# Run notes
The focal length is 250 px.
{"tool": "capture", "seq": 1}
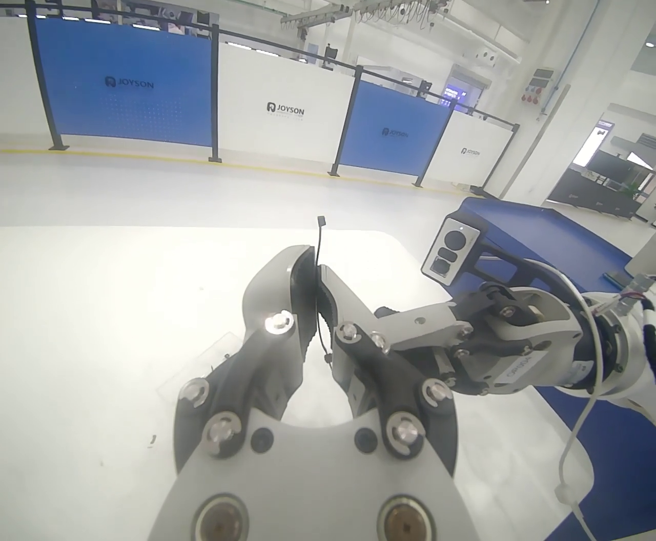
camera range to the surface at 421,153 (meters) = 3.51
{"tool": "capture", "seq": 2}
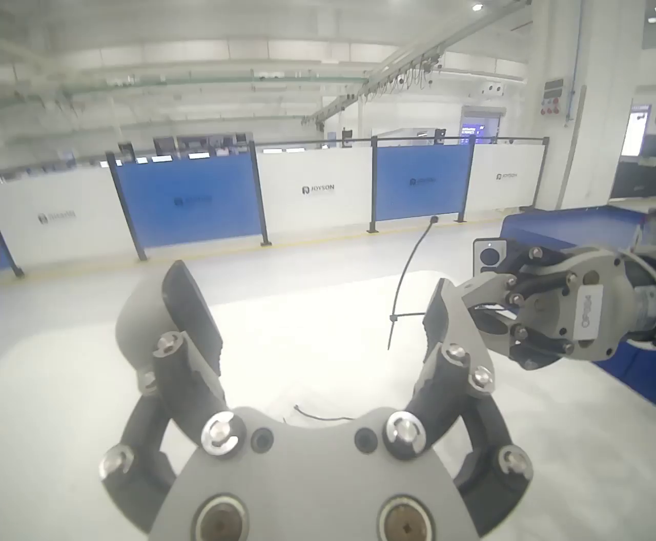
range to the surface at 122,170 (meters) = 2.55
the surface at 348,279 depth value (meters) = 2.28
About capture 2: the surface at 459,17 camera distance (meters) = 3.49
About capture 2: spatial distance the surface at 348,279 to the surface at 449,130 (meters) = 3.84
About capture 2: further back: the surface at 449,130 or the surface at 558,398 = surface at 449,130
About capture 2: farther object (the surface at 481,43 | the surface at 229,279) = surface at 481,43
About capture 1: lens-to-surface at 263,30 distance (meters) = 3.41
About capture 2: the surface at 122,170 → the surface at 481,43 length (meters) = 5.72
